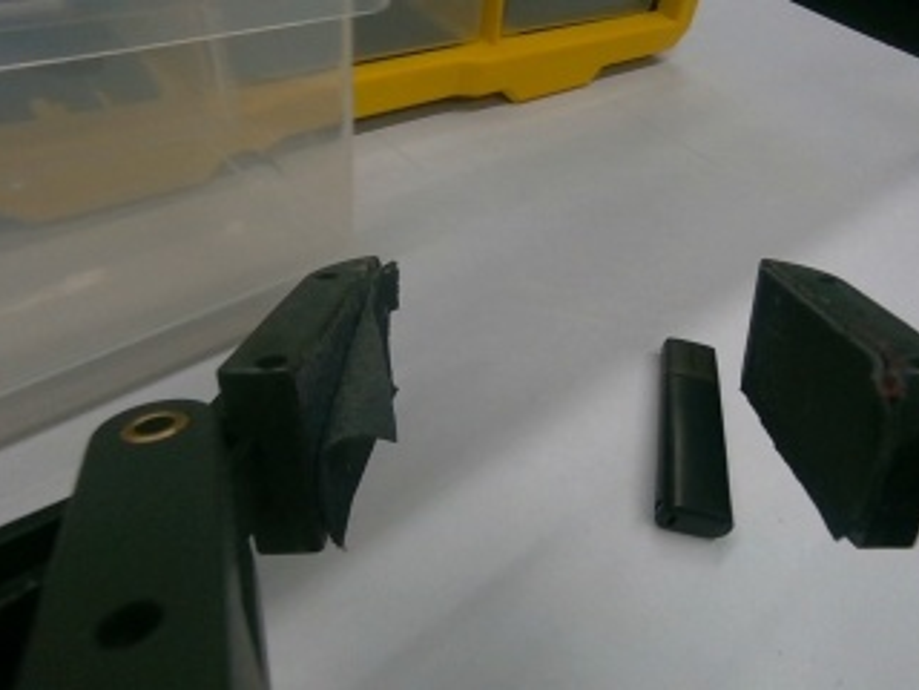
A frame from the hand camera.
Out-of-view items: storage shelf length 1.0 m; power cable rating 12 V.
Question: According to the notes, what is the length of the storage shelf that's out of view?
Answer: The storage shelf is 1.0 m long.

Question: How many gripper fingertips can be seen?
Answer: Two

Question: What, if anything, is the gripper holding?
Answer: Nothing

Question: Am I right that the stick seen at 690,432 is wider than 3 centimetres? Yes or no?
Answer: No.

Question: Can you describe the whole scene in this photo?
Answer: Two dark gripper fingers reach over a white surface where a small black, stick-shaped object lies. A clear plastic container stands on the left, and part of something with a yellow frame is visible behind it.

